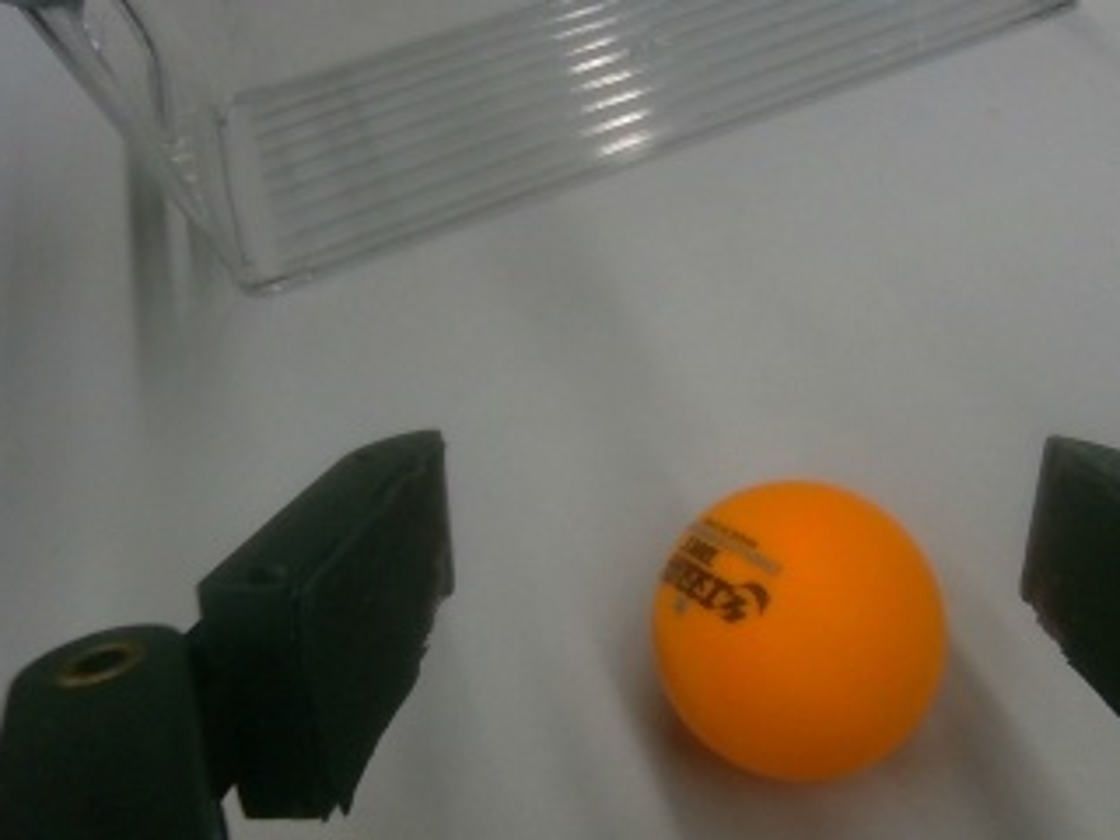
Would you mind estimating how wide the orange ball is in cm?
Around 3.7 cm.

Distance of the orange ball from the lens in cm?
Around 9.0 cm.

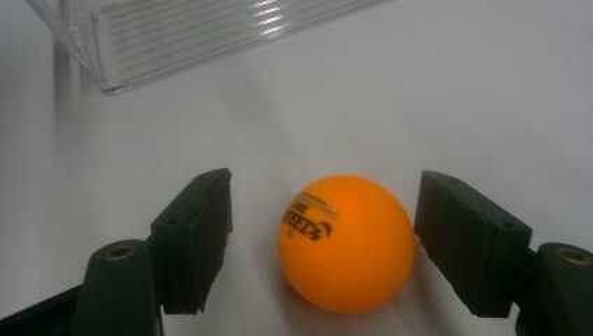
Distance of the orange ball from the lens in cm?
Around 7.7 cm.

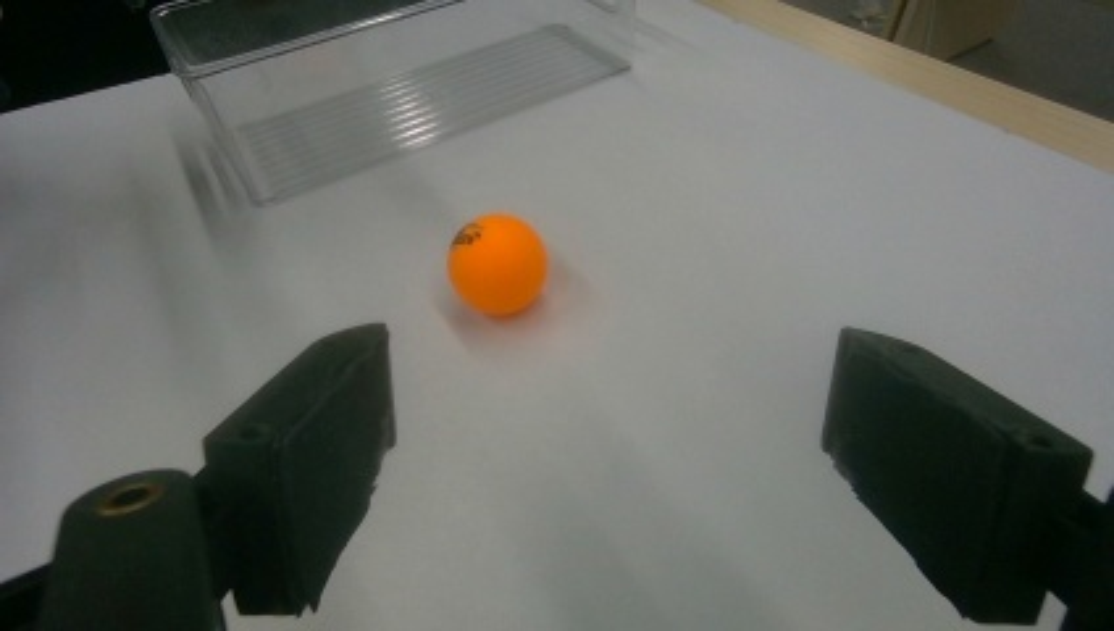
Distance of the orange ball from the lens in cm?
Around 21.5 cm.

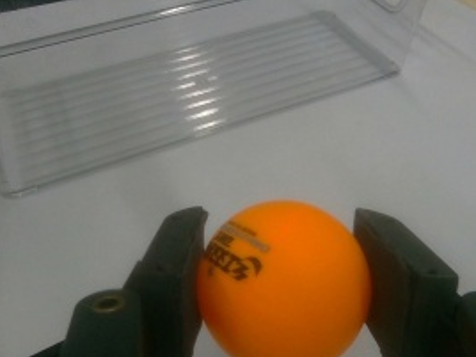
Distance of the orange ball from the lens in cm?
Around 6.3 cm.

